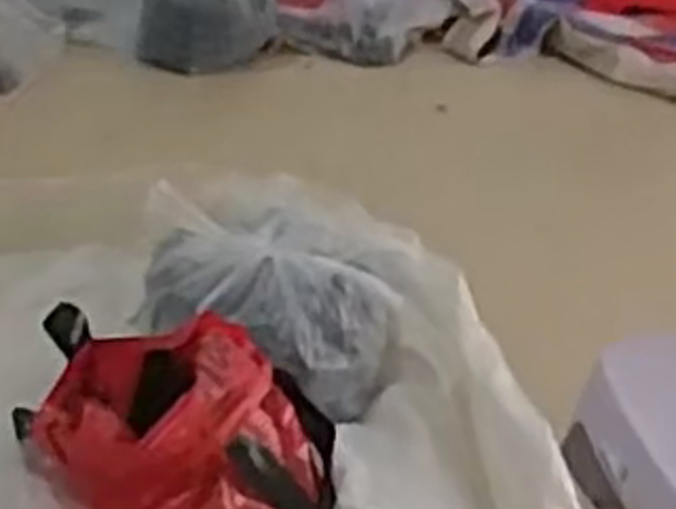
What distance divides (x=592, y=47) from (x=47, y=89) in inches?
38.47

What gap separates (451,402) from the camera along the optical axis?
1204mm

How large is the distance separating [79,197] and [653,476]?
75.8 centimetres

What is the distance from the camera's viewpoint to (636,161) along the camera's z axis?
2239mm

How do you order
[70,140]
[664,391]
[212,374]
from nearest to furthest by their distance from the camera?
[212,374]
[664,391]
[70,140]

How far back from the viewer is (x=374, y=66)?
2.336 meters

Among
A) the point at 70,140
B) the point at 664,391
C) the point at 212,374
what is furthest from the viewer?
the point at 70,140

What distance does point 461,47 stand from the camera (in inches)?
95.47

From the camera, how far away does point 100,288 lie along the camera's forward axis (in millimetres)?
1277

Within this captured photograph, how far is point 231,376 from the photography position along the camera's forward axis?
970 mm

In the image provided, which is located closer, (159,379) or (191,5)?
(159,379)

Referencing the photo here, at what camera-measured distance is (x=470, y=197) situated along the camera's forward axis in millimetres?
2215

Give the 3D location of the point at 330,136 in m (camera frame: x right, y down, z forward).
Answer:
(-0.013, -0.204, 2.204)

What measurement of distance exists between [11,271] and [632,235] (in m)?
1.216

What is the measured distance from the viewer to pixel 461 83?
228.0 centimetres

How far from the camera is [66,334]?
42.51 inches

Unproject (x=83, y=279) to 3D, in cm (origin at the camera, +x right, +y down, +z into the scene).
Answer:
(-25.7, 2.6, 128.6)

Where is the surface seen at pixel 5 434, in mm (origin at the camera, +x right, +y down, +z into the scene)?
(-272, 147, 1039)

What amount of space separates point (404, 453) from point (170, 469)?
220mm

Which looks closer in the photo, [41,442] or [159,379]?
[41,442]

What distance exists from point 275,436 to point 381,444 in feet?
0.359

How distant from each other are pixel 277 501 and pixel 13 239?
613 mm
